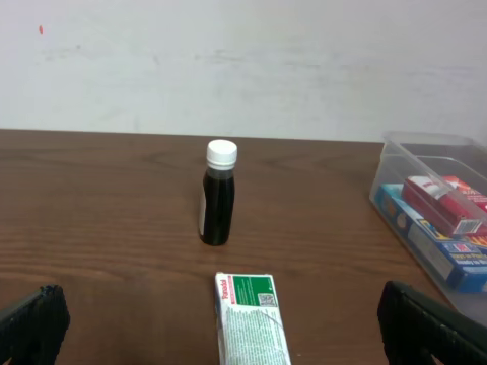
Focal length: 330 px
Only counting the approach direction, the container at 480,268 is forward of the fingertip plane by 172 mm.
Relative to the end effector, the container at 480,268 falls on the right.
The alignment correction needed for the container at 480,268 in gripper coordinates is 252 mm right and 136 mm down.
